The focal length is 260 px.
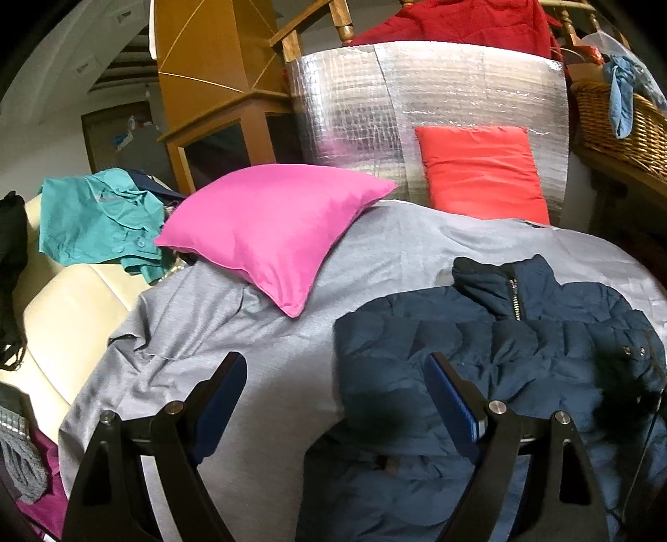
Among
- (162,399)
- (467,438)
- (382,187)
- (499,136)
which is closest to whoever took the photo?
(467,438)

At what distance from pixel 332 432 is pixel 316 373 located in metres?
0.098

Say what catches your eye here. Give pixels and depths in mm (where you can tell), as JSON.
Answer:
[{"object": "red pillow", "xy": [480, 171], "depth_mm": 606}, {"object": "navy puffer jacket", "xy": [480, 375], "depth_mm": 197}, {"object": "teal shirt", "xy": [96, 221]}, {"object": "wicker basket", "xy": [596, 118]}, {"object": "grey sheet", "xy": [375, 259], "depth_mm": 467}, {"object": "silver foil headboard", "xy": [417, 104], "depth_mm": 653}]

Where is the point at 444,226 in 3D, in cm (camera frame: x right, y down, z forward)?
(24.3, -13.1, 51.0)

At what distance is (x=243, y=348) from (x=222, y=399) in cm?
29.5

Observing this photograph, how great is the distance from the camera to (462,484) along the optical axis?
5.76 inches

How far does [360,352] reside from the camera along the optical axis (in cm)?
26.1

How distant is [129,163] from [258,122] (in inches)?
145.98

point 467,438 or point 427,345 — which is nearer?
point 467,438

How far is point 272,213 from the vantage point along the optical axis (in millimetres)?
380

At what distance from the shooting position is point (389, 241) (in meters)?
0.472

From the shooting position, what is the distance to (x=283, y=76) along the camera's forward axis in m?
0.704

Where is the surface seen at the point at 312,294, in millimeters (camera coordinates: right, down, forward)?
(-38, 16, 464)

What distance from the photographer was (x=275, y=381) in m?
0.298

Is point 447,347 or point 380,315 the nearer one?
point 447,347

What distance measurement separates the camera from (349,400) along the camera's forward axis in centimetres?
22.1

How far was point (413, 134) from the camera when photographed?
28.45 inches

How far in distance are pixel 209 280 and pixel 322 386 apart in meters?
0.315
